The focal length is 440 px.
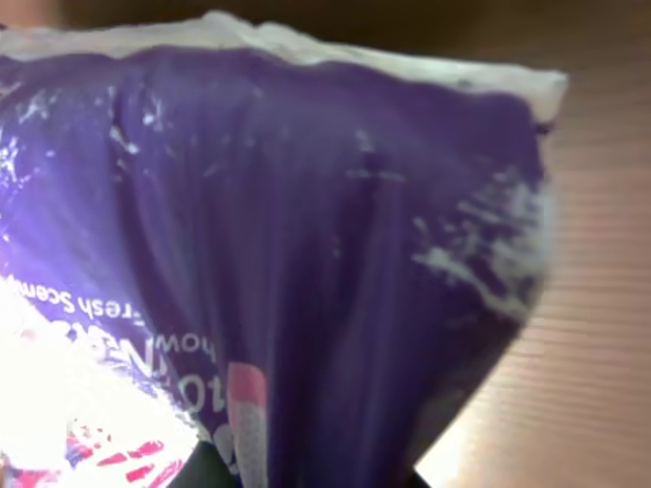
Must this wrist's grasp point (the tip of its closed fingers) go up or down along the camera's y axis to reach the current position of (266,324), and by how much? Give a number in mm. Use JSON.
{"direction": "up", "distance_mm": 22}

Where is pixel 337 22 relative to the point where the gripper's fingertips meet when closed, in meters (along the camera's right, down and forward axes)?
(0.013, -0.086, 0.009)

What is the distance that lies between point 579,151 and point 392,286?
0.068 metres

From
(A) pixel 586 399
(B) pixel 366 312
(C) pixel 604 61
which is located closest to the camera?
(B) pixel 366 312

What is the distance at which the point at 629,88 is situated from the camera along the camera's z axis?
98 mm

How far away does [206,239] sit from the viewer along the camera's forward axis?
0.072 m

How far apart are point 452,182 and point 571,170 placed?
5.7 cm

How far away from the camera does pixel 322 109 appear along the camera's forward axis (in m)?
0.073

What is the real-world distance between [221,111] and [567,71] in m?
0.075

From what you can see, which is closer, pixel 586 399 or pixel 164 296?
pixel 164 296

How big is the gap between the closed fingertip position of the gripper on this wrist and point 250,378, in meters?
0.029

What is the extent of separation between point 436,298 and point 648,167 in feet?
0.235

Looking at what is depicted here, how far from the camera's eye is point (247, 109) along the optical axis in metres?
0.073

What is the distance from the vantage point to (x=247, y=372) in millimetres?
69

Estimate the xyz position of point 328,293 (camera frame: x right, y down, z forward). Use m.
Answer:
(0.000, 0.008, 0.069)

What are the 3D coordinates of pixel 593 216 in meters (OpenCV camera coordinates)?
(0.066, -0.007, 0.115)

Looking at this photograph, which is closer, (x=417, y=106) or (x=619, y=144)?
(x=417, y=106)

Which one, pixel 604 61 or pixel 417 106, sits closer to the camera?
pixel 417 106

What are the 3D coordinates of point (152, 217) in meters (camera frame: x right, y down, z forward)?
(-0.030, -0.005, 0.074)

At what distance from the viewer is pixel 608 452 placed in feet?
0.524

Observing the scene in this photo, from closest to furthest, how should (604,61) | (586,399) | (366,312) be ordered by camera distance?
(366,312), (604,61), (586,399)

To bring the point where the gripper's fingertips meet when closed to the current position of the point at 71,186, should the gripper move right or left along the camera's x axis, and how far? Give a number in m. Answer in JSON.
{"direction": "left", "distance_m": 0.036}

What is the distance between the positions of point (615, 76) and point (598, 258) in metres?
0.047

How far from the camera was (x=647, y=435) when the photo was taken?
0.151 m

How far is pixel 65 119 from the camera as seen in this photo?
7.6 centimetres

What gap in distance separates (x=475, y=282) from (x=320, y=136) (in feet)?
0.109

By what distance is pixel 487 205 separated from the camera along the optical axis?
2.75 inches
